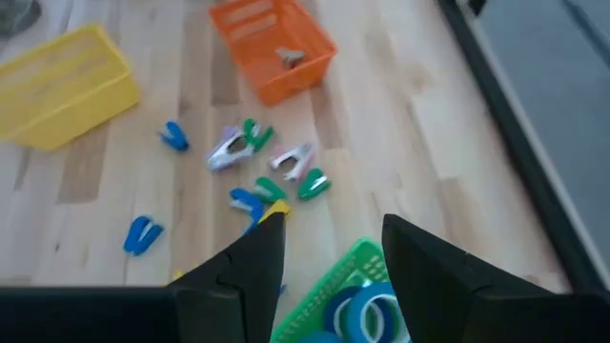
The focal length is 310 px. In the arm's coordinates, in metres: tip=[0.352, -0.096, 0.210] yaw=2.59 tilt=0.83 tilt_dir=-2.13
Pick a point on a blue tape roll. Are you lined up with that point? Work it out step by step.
Blue tape roll: at (339, 300)
Spot straight below the gripper: (316, 284)
Offset right in the image ~ 0.023 m
Offset up in the image ~ -0.011 m
Image right, in the arm's axes = (cos(yaw), sin(yaw)) = (cos(2.59), sin(2.59)) = (-0.852, 0.524)
Image up, in the arm's axes = (-sin(yaw), cos(yaw)) = (-0.524, -0.852)
Move = offset right * image right + offset up * image up = 0.023 * (-0.852, 0.524) + (-0.011) * (-0.524, -0.852) = (-0.014, 0.021) m
Target = tip + move = (0.352, -0.096) + (-0.014, 0.021) = (0.338, -0.075) m
Distance to move = sqrt((-0.014)**2 + 0.021**2) = 0.025 m
Lined up (within 0.02 m)? 0.025 >= 0.02, so no
